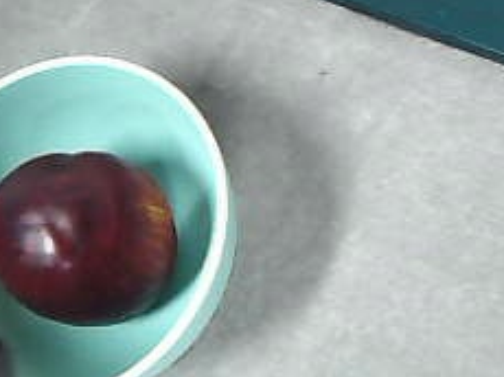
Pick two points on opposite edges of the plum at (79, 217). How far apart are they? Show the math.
Real span: about 5.6 cm
Edge pixels: (79, 154), (79, 323)
Apparent span = 323 - 154 = 169 px
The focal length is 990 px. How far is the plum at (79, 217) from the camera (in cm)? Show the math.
Distance = focal length * real span / apparent span = 990 * 5.6 / 169 = 32.8 cm
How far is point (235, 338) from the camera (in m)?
0.351
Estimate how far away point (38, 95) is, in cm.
35.9
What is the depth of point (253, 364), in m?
0.346
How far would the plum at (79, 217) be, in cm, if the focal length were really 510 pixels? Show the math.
Distance = focal length * real span / apparent span = 510 * 5.6 / 169 = 16.9 cm
